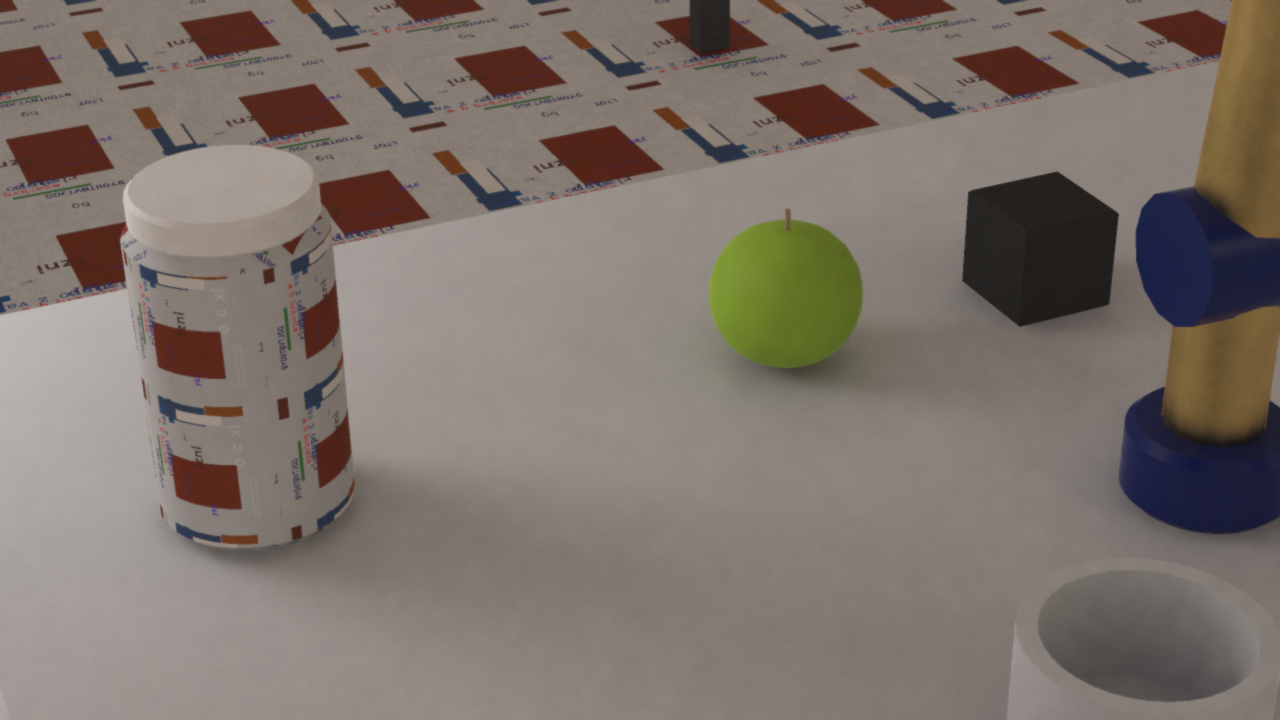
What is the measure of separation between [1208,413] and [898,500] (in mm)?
132

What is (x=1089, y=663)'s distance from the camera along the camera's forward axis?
824 mm

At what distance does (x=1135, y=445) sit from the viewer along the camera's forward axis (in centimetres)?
91.1

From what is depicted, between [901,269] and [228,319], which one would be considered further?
[901,269]

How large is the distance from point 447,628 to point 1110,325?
382mm

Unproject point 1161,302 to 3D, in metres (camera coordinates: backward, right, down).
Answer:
(-0.883, 0.208, -0.023)

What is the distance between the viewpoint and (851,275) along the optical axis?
39.59 inches

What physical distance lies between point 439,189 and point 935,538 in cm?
179.3

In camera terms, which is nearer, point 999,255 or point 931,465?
point 931,465

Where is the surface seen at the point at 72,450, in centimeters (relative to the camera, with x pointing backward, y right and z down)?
(-97.6, -25.0, 4.0)

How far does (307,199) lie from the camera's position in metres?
0.85

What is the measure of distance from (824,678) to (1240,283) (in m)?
0.22

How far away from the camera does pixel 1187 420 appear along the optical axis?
90.2cm

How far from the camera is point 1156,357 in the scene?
1035mm

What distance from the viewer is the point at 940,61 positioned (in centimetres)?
297.0

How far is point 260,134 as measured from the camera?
9.152 feet

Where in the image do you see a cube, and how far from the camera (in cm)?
[1039, 248], 104.2 cm

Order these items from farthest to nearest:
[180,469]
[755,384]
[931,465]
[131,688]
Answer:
1. [755,384]
2. [931,465]
3. [180,469]
4. [131,688]
